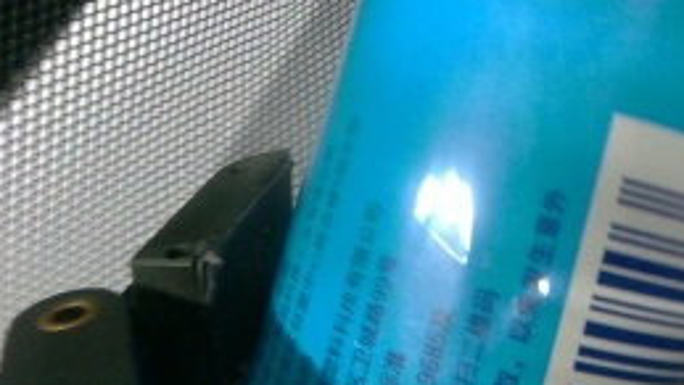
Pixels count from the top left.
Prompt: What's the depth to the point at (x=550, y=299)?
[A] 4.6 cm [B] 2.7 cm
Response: A

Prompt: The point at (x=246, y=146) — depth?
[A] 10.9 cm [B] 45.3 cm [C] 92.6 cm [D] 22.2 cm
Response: D

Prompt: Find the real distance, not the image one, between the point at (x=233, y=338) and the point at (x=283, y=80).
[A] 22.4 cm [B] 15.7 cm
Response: B

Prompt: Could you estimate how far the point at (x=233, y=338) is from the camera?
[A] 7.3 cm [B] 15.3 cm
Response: A

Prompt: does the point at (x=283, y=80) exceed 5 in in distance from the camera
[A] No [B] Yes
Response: B

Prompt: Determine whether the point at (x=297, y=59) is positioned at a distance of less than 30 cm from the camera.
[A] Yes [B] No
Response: A

